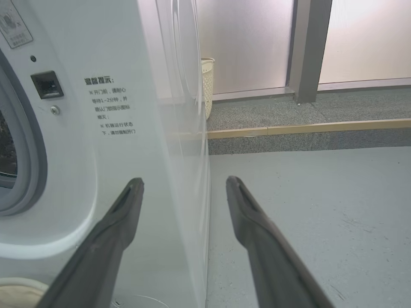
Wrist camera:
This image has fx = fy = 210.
Is point (407, 142) nearer the camera than point (41, 102), or is it the reverse?
Point (41, 102), it seems.
depth of point (344, 236)
Its depth is about 0.581 m.
How far does point (329, 72) lie from the point of view of this shot?
Depth: 1.071 m.
